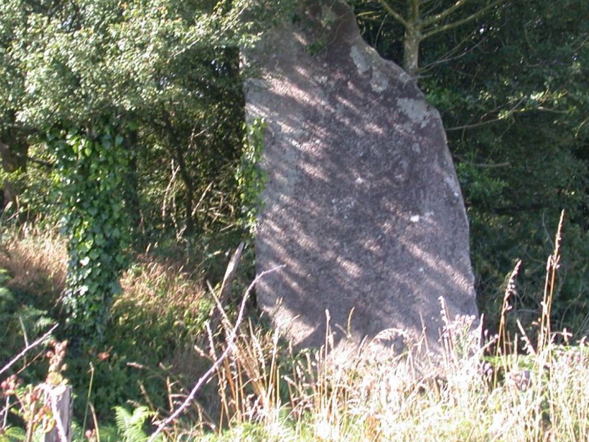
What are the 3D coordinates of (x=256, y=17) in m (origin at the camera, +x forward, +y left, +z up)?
(8.72, 0.35, 1.87)

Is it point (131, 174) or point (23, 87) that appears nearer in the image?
point (23, 87)

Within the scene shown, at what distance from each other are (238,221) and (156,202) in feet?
5.16

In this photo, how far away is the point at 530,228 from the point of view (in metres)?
12.3

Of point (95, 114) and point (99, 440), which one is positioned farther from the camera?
point (95, 114)

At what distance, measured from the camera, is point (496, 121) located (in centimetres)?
1067

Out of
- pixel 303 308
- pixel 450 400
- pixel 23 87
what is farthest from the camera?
pixel 303 308

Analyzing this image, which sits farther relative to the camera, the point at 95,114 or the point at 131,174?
the point at 131,174

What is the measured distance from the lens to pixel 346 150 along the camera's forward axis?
392 inches

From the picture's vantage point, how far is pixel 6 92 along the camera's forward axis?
7981 millimetres

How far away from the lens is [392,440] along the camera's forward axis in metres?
4.13

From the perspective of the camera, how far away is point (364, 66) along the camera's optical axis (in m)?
9.88

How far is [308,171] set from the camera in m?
10.0

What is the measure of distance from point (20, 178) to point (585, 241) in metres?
7.87

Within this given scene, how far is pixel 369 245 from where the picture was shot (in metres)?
9.79

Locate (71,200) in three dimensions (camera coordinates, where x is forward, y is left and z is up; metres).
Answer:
(8.69, 2.00, 0.18)

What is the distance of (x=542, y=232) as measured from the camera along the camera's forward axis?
40.3 ft

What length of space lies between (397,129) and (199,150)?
10.0 feet

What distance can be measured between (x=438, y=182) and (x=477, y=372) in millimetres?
5230

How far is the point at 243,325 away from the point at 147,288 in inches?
43.9

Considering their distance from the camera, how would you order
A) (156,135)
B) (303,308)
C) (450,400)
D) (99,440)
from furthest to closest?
1. (156,135)
2. (303,308)
3. (99,440)
4. (450,400)

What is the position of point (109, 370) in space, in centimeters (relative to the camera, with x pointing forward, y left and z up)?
(835, 159, -128)

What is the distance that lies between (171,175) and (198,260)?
175 cm
